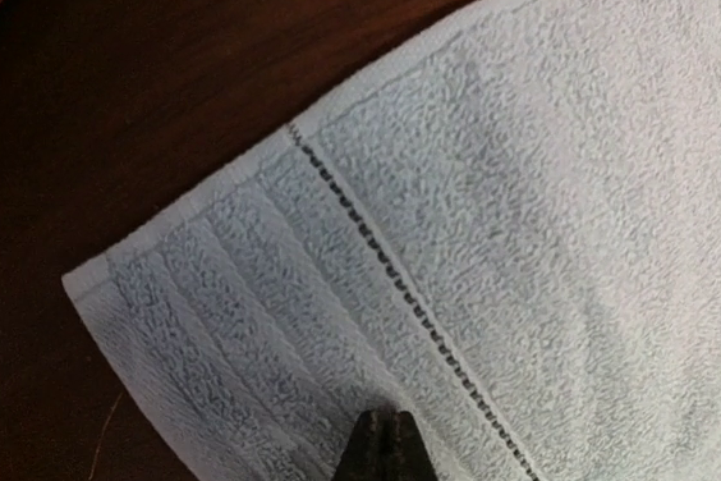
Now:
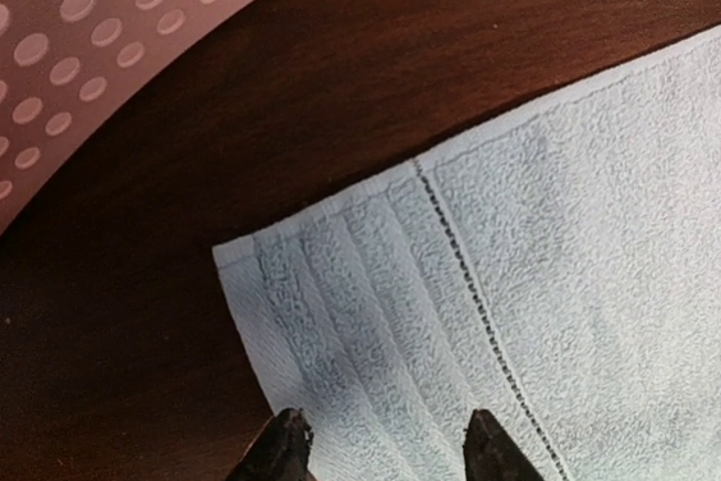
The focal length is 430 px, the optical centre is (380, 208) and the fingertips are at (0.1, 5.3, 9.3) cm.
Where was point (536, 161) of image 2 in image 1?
[467, 97]
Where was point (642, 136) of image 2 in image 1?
[615, 47]
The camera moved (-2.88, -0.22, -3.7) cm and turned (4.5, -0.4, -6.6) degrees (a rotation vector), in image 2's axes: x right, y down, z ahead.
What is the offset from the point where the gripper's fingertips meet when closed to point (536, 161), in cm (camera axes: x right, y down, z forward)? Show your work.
Same point in image 1: (467, 97)
Lens distortion: too large to triangulate
Depth ~ 13.4 cm
Right of the camera ~ 5.1 cm
Down from the camera ~ -1.5 cm
From the fingertips = (right, down, depth) - fingertips = (5.1, -1.5, 13.4) - (0.1, 5.3, 9.3) = (5.0, -6.8, 4.1) cm
Is that point where the fingertips would close? no
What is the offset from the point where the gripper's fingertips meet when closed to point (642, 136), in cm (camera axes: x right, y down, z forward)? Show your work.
Same point in image 1: (615, 47)
Lens distortion: too large to triangulate
Depth ~ 13.9 cm
Right of the camera ~ 9.8 cm
Down from the camera ~ -2.7 cm
From the fingertips = (right, down, depth) - fingertips = (9.8, -2.7, 13.9) - (0.1, 5.3, 9.3) = (9.7, -8.0, 4.6) cm
Is that point where the fingertips would close? no
